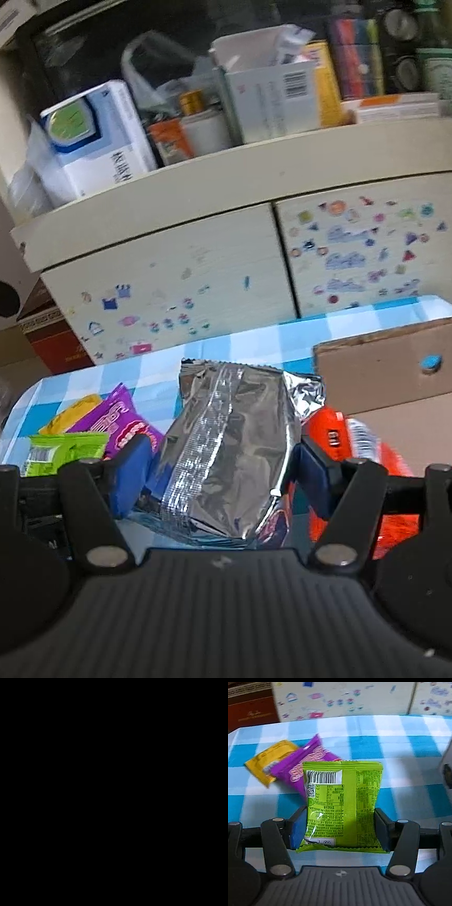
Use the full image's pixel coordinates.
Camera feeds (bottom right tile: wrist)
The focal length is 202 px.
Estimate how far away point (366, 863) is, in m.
0.216
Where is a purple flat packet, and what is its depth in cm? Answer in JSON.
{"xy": [296, 764], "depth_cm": 27.6}
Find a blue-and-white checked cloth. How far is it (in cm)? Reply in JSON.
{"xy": [401, 747], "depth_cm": 33.8}
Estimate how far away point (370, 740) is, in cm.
34.6
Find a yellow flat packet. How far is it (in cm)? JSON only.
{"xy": [271, 760], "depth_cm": 29.9}
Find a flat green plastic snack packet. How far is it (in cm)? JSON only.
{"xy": [342, 803], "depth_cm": 14.8}
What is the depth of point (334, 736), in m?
0.351
